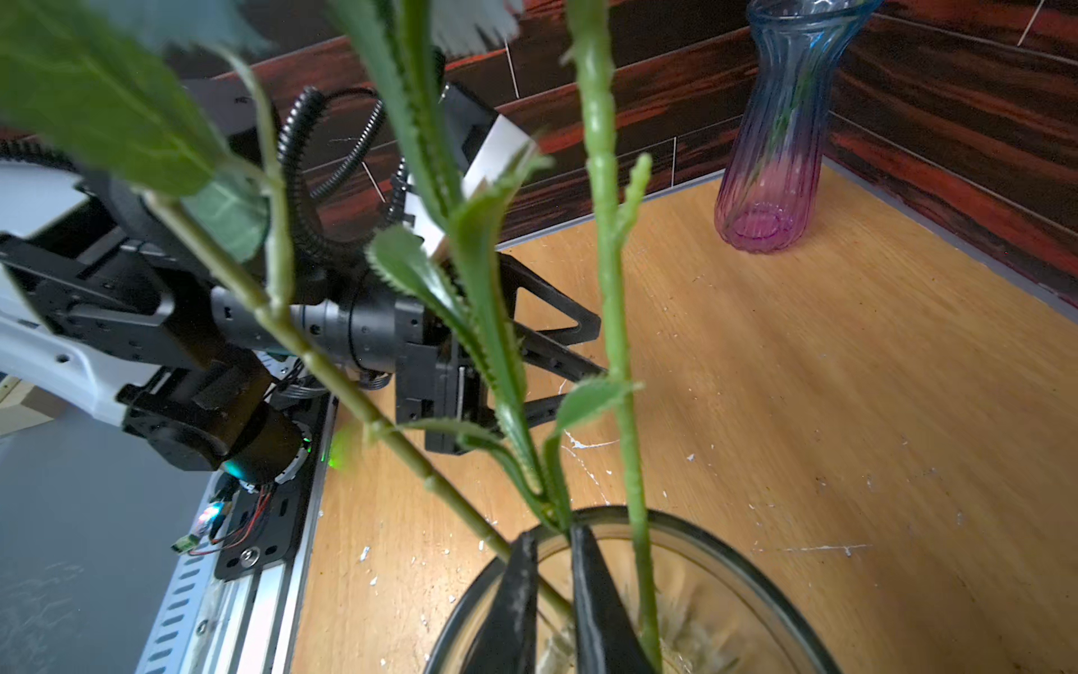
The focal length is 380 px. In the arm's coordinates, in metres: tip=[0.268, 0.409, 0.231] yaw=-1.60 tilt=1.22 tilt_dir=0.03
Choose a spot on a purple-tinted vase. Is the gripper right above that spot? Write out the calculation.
Purple-tinted vase: at (769, 145)
Going straight down, the gripper lands at: (604, 652)
Error right in the picture ≈ 0.214 m
Error up in the picture ≈ 0.371 m
Picture right, in the arm's axes = (cos(yaw), sin(yaw)) = (cos(-1.60), sin(-1.60)) = (-0.029, -1.000)
Picture up, in the arm's axes = (-sin(yaw), cos(yaw)) = (1.000, -0.029)
Move = error right × picture right + error up × picture up = 0.214 × (-0.029, -1.000) + 0.371 × (1.000, -0.029) = (0.365, -0.225) m
New position = tip + move = (0.268, 0.409) + (0.365, -0.225) = (0.633, 0.184) m
Distance to move = √(0.365² + (-0.225)²) = 0.429 m
Lined up (within 0.02 m)? 0.429 ≥ 0.02, so no
